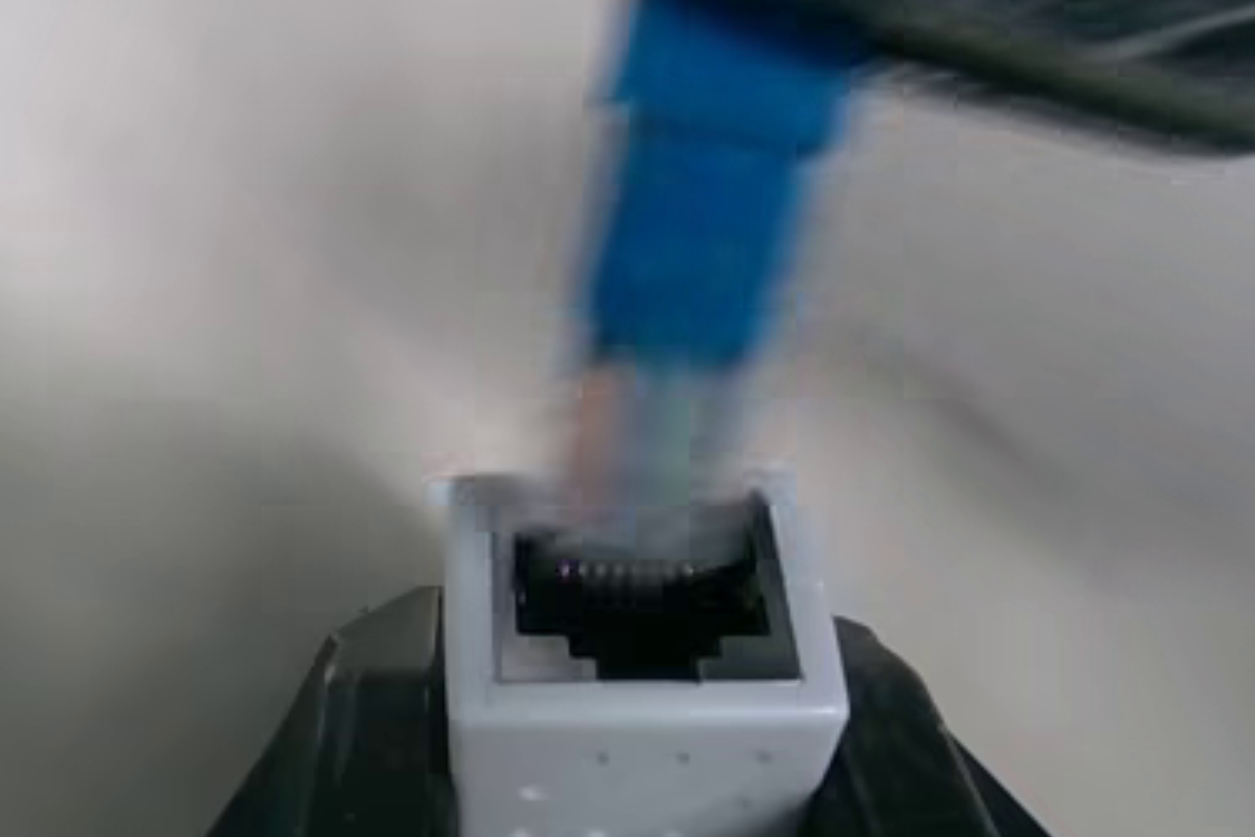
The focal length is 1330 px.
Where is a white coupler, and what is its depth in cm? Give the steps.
Pixel: (627, 758)
Edges: (451, 740), (842, 736)
Size in pixels = sqrt((842 - 451)**2 + (740 - 736)**2) = 391 px
Real size ~ 2.1 cm
Distance = focal length * real size / size in pixels = 1330 * 2.1 / 391 = 7.1 cm
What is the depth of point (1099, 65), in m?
0.061
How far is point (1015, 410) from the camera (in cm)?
12.5
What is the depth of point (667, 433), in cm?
6.9
